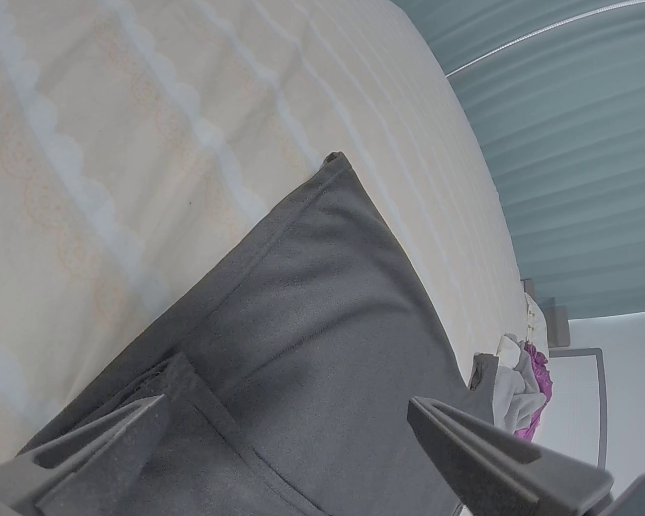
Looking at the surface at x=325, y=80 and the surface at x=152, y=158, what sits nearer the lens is the surface at x=152, y=158.
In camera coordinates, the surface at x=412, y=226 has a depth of 30.5 cm.
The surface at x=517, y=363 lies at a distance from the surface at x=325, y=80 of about 76.3 cm.
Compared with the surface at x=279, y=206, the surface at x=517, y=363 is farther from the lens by 41.2 cm.
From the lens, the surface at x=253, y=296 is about 13.8 cm away.
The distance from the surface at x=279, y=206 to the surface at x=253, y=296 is 6.3 cm.
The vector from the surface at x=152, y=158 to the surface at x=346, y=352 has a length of 17.2 cm.
